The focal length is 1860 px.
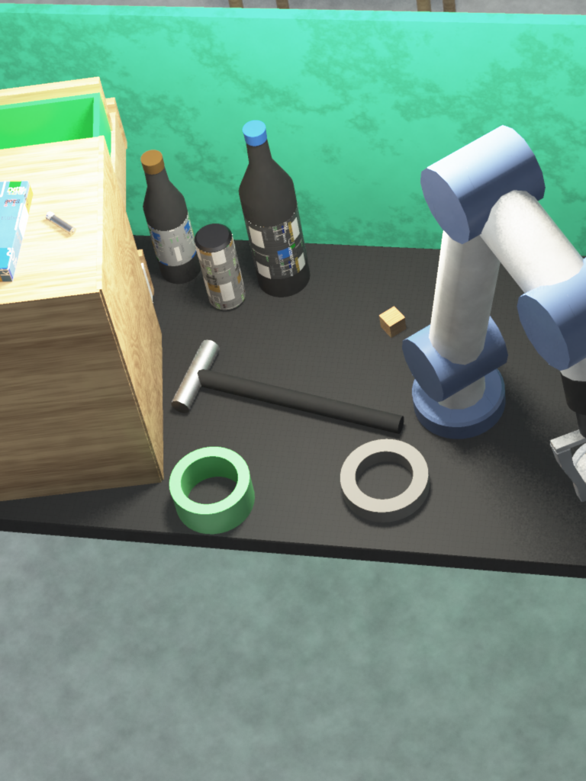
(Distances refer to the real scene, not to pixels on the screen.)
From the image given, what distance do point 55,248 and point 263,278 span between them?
0.48 m

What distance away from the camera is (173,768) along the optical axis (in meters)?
3.17

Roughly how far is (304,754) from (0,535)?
0.76m

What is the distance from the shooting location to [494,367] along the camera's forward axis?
240.5cm

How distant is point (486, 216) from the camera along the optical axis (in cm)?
201.3

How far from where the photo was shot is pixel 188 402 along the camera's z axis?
253.6 centimetres

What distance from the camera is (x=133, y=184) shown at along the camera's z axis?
3.02 m

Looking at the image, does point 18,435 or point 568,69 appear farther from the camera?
point 568,69

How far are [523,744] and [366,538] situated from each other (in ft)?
2.88

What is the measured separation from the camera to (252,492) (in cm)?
243.3

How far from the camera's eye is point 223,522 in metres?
2.41

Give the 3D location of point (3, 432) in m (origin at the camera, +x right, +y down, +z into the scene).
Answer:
(-0.371, 0.054, 2.380)

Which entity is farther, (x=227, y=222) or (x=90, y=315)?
(x=227, y=222)

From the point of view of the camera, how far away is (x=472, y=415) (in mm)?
2444

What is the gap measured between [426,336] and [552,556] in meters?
0.32

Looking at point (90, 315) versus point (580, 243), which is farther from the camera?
point (580, 243)

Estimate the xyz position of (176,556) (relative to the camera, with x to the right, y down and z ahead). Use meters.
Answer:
(-0.215, 0.306, 3.429)
